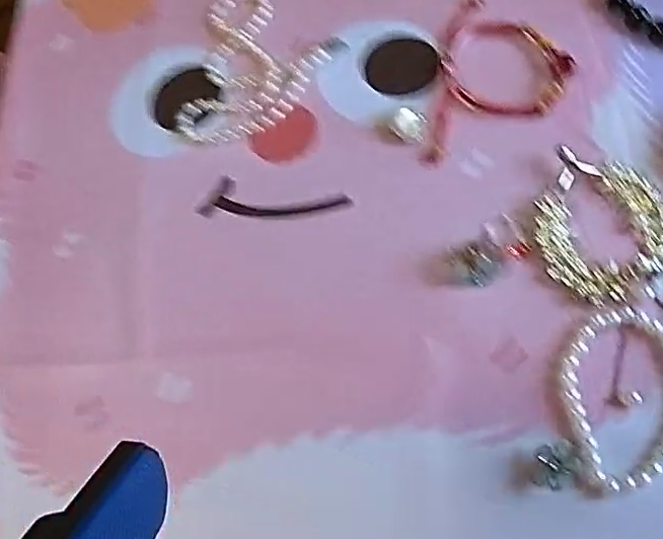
Input: Please verify whether the lens is less than 20 cm from the spot at pixel x=565, y=405.
Output: no
Input: Please verify whether the lens is less than 48 cm from the spot at pixel x=22, y=404.
Output: yes
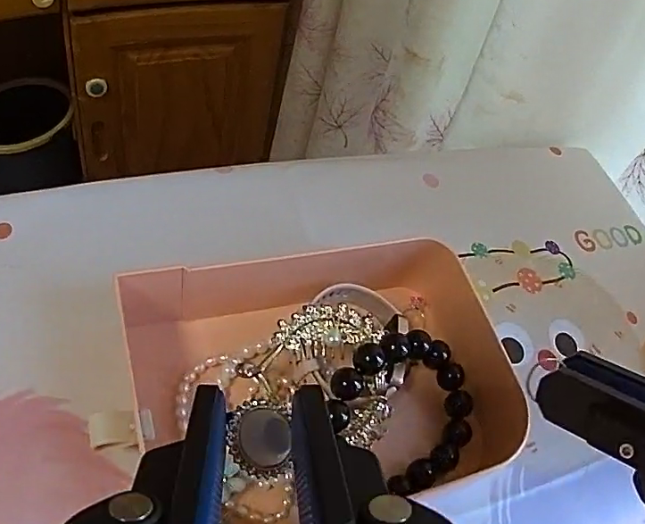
Input: Please verify whether the lens is less than 30 cm from the spot at pixel x=362, y=117.
Output: no
Input: Please verify whether the lens is less than 70 cm from the spot at pixel x=79, y=198.
Output: yes
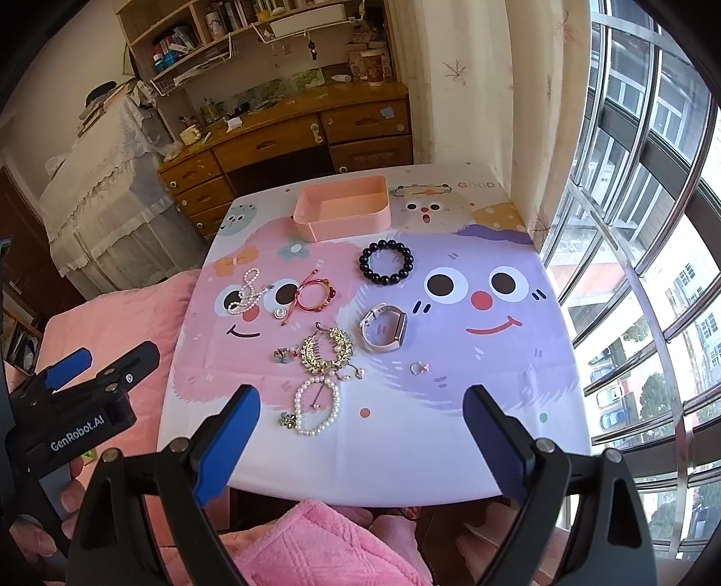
Input: Please verify whether the lens is less than 50 cm from the spot at pixel x=171, y=204.
Output: no
Input: Please verify whether the lens is less than 80 cm from the spot at pixel x=545, y=339.
Output: yes
